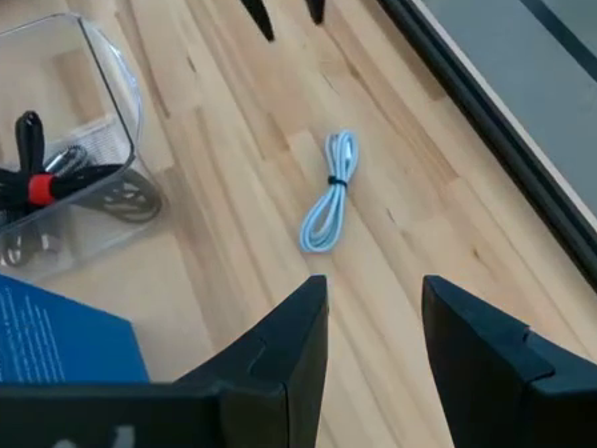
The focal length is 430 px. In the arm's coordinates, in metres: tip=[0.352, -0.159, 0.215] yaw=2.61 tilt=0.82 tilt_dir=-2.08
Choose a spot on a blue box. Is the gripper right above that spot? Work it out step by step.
Blue box: pixel (3, 332)
Spot straight below the gripper: (363, 381)
Error right in the image ≈ -0.155 m
Error up in the image ≈ 0.005 m
Image right, in the arm's axes = (cos(yaw), sin(yaw)) = (cos(2.61), sin(2.61)) = (-0.862, 0.507)
Image up, in the arm's axes = (-sin(yaw), cos(yaw)) = (-0.507, -0.862)
Move = error right × image right + error up × image up = -0.155 × (-0.862, 0.507) + 0.005 × (-0.507, -0.862) = (0.131, -0.083) m
Goal = tip + move = (0.352, -0.159) + (0.131, -0.083) = (0.483, -0.242) m
Distance to move = √(0.131² + (-0.083)²) = 0.155 m
Lined up (within 0.02 m)? 0.155 ≥ 0.02, so no
